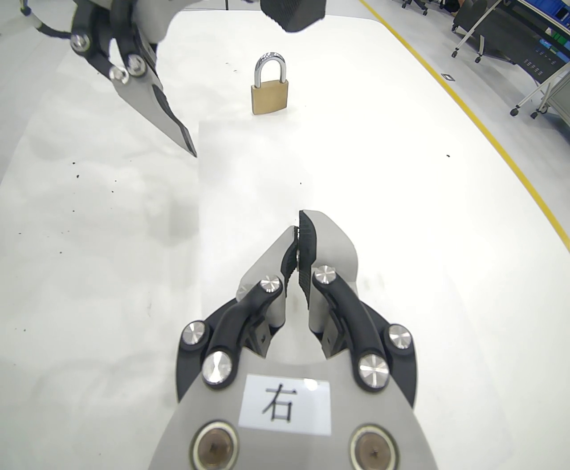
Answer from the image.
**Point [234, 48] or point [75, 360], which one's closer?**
point [75, 360]

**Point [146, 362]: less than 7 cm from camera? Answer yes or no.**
no

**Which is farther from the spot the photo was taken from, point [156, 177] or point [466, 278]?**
point [156, 177]

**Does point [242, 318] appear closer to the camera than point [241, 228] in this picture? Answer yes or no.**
yes

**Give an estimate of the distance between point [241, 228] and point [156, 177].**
~10.4 cm

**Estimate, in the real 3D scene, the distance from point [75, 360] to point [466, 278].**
~30.7 cm

